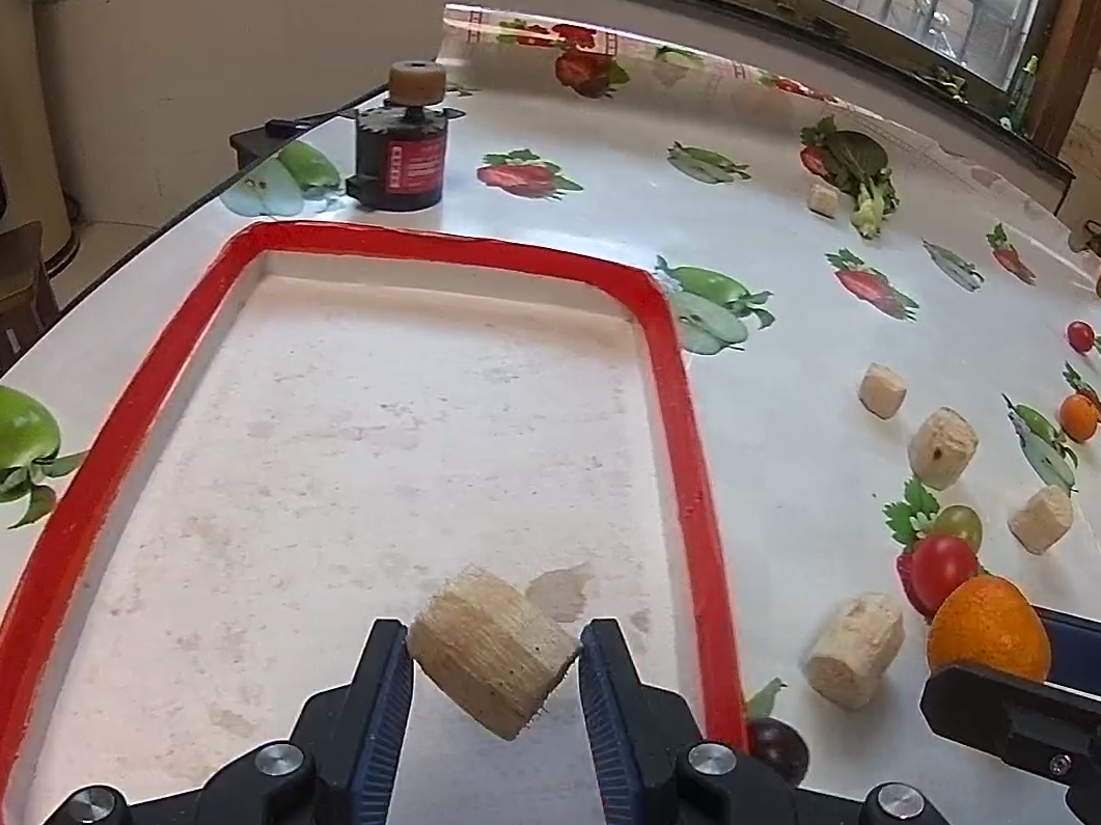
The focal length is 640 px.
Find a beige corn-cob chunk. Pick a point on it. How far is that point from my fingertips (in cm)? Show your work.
Where the fingertips would meet: pixel (492, 640), depth ≈ 13.1 cm
Beige corn-cob chunk: pixel (490, 650), depth ≈ 10.9 cm
Ahead = object depth - fingertip depth = 10.9 - 13.1 = -2.2 cm
Right of the fingertips ≈ 0.0 cm
Down from the fingertips ≈ -0.4 cm
Straight-line distance = sqrt(ahead^2 + right^2 + down^2) = sqrt((-2.2)^2 + 0.0^2 + (-0.4)^2) = 2.2 cm
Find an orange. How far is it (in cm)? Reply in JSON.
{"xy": [988, 629], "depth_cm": 11.3}
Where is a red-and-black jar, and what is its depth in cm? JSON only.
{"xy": [407, 157], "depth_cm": 34.4}
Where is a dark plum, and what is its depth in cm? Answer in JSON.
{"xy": [775, 743], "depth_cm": 16.0}
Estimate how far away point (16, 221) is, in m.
1.355
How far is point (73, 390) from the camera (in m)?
0.227
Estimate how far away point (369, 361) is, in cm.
26.9
